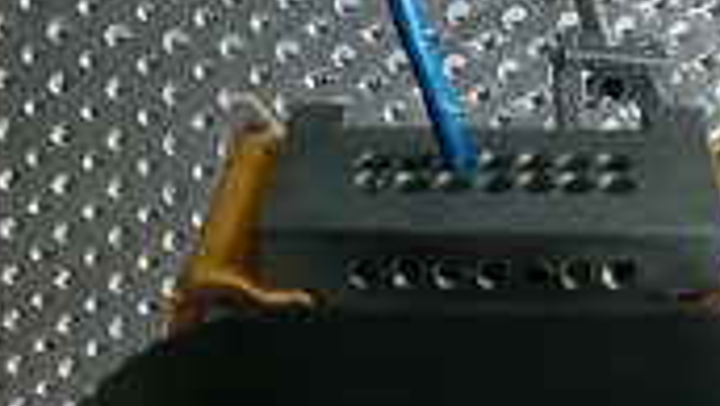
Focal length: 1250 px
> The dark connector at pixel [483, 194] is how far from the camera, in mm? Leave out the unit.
116
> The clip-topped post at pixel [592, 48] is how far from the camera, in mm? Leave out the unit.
325
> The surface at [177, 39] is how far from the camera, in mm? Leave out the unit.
457
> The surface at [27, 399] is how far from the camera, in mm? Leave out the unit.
526
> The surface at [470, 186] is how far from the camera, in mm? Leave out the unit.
118
